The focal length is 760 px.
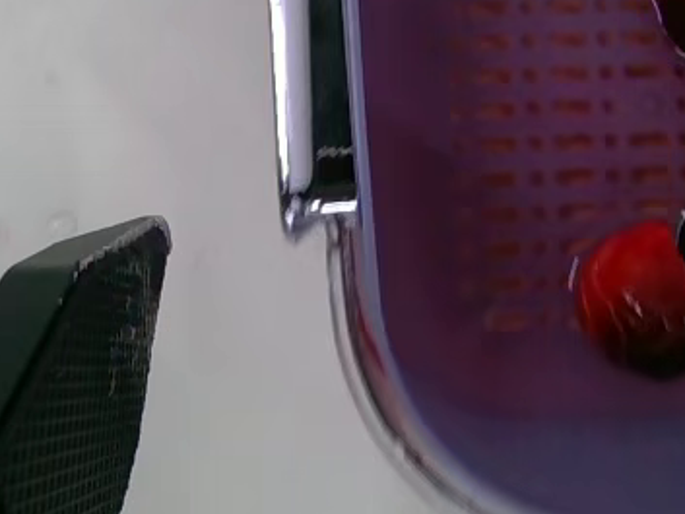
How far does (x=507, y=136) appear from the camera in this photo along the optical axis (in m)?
0.173

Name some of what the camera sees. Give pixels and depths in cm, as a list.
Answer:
- purple colander (515,4): 17.0 cm

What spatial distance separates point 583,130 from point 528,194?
0.020 m

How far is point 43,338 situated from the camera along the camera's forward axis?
67 millimetres

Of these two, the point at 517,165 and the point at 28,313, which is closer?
the point at 28,313

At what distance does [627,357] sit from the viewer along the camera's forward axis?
0.159 metres

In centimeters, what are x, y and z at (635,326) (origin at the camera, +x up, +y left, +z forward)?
(-1.4, -5.9, 15.6)

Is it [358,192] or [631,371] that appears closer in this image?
[358,192]

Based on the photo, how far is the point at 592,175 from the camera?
0.570ft

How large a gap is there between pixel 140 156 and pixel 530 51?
0.320ft

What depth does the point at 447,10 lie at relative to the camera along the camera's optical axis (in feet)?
0.557

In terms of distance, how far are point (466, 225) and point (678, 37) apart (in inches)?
2.50

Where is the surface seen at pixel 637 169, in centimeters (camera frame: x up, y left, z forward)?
(2.0, -6.8, 17.4)

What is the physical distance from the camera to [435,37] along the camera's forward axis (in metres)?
0.171

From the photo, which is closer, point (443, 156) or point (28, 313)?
point (28, 313)

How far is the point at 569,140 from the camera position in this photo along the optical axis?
6.83 inches

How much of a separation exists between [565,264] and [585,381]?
0.085ft

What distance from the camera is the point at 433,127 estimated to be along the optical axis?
6.79 inches
